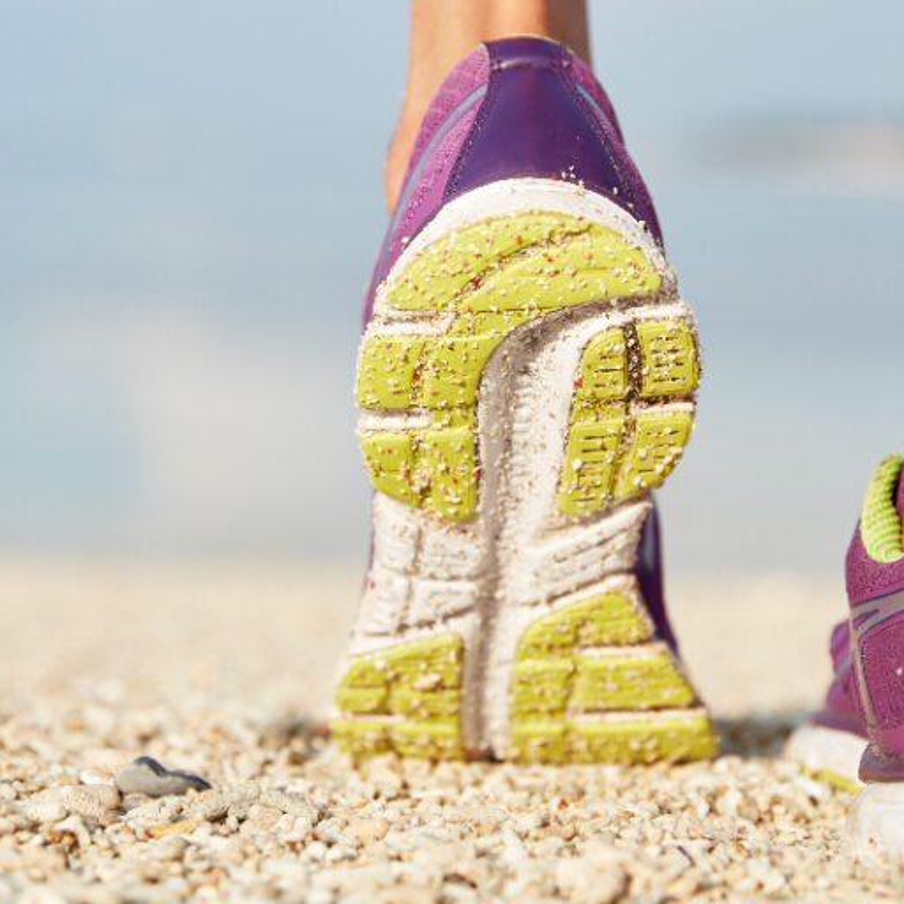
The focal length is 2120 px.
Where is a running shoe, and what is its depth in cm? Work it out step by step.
Position in the image: (521, 440)
Edges: (516, 760), (527, 39)
Apparent size = √((527 - 516)² + (760 - 39)²) = 721 px
Physical size ≈ 17.0 cm
Depth = focal length · physical size / apparent size = 2120 · 17.0 / 721 = 50.0 cm
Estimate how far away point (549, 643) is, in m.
0.527
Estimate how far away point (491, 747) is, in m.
0.545
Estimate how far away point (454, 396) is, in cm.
48.8
